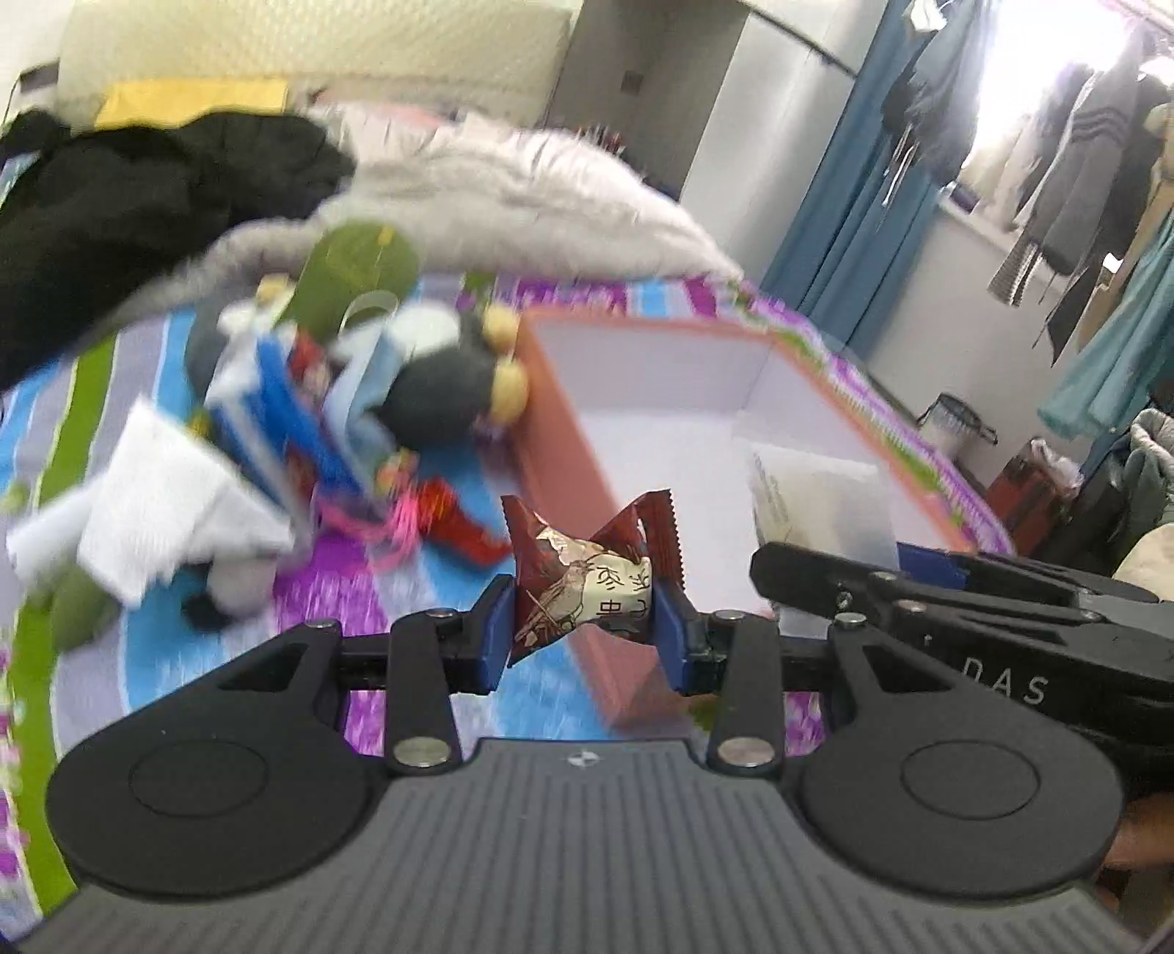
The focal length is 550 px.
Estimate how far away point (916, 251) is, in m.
1.92
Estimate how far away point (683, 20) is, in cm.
161.4
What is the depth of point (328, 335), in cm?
39.9
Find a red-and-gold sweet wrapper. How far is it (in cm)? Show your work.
Position in the image: (572, 581)
Opposite edges: (517, 580), (682, 572)
Apparent size = √((682 − 517)² + (580 − 572)²) = 165 px
True size ≈ 4.6 cm
Depth = focal length × true size / apparent size = 550 × 4.6 / 165 = 15.3 cm
